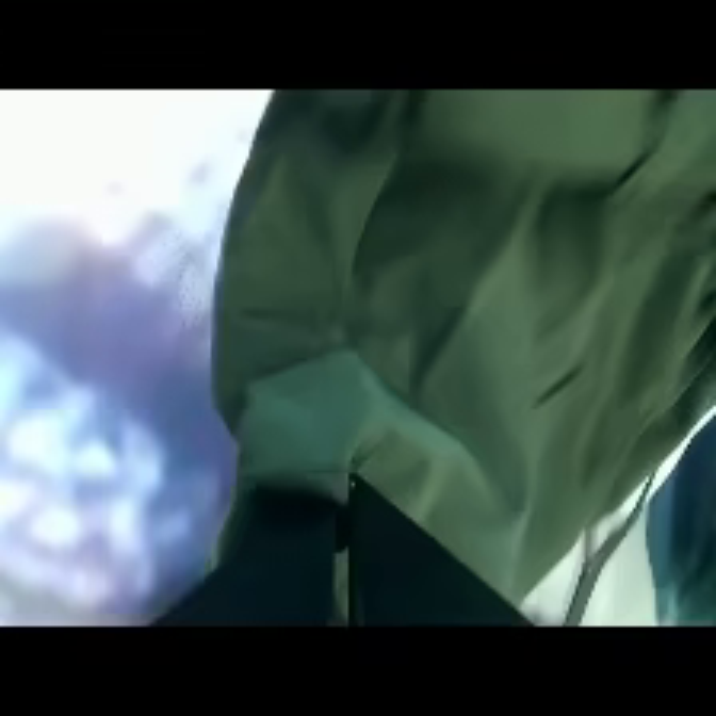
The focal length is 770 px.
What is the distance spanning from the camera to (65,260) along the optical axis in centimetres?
18.2

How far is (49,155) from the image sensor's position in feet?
0.571

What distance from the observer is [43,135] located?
0.172 metres

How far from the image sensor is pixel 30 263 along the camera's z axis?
17.7 centimetres

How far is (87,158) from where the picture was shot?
0.180 m

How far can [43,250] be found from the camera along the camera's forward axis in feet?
0.586

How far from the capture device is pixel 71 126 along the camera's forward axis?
6.94 inches

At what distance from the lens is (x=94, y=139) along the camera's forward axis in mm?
180
